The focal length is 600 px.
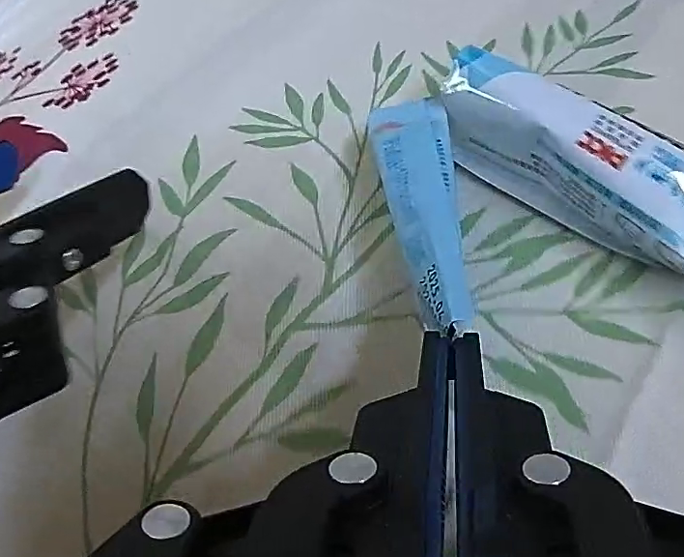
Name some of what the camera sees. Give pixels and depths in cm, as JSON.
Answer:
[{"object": "slim blue wrapper", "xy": [421, 199], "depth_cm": 13.9}]

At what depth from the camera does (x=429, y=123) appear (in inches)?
6.23

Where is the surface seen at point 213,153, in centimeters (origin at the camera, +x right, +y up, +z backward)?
(-4.7, 4.3, -20.5)

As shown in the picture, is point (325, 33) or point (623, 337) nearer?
point (623, 337)

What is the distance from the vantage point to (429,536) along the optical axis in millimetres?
74

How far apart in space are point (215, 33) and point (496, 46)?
5.21 inches

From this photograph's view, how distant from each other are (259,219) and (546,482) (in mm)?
127

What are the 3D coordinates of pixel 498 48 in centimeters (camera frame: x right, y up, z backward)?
(5.7, 8.6, -20.6)

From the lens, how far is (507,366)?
0.14 meters

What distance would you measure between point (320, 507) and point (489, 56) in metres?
0.13

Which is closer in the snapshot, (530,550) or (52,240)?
(530,550)

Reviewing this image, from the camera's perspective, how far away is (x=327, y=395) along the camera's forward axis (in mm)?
143

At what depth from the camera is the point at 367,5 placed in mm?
243

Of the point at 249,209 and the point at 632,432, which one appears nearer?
the point at 632,432

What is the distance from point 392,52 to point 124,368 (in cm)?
15.0

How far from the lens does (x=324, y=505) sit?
0.08 metres

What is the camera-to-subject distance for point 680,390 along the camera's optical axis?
0.393 feet

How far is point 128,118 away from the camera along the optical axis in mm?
232
